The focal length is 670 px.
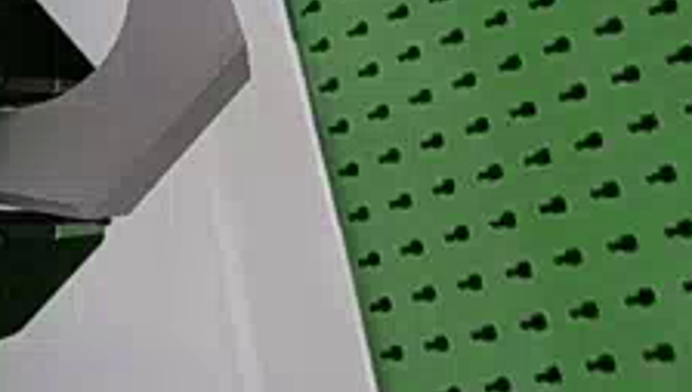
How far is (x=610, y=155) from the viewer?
572mm

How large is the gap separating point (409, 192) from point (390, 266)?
75 mm

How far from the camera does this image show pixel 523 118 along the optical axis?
60.6cm

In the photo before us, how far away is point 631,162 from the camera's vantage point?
0.56 m

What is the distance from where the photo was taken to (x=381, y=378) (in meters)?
0.65

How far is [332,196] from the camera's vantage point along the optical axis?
2.253 feet

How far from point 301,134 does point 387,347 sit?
0.744 feet

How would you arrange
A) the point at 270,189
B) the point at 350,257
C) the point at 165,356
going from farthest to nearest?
the point at 350,257 > the point at 270,189 > the point at 165,356

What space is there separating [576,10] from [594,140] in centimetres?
12.0

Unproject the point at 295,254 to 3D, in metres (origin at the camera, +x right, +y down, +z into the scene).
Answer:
(-0.045, 0.052, 0.609)

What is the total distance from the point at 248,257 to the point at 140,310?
0.365ft

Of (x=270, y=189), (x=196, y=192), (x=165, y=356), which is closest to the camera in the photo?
(x=165, y=356)

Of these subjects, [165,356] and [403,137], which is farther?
[403,137]

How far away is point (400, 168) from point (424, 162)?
2.6 centimetres

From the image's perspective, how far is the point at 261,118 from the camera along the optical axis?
626 mm

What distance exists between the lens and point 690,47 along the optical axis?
1.800ft

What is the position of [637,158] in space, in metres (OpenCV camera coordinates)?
(0.250, -0.032, 0.561)

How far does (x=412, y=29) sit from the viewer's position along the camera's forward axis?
661 mm

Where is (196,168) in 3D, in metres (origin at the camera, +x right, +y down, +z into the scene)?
(-0.119, -0.023, 0.535)

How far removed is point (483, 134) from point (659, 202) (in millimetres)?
165

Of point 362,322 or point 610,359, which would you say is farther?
point 362,322

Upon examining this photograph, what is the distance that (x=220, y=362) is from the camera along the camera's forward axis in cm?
49.5
